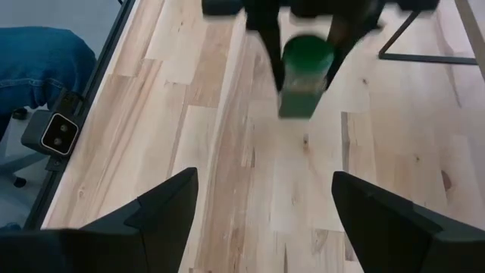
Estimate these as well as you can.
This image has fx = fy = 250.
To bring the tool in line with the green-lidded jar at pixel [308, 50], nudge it right.
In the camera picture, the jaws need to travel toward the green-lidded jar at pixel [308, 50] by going up.
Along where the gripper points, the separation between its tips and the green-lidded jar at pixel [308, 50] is 5.4 inches.
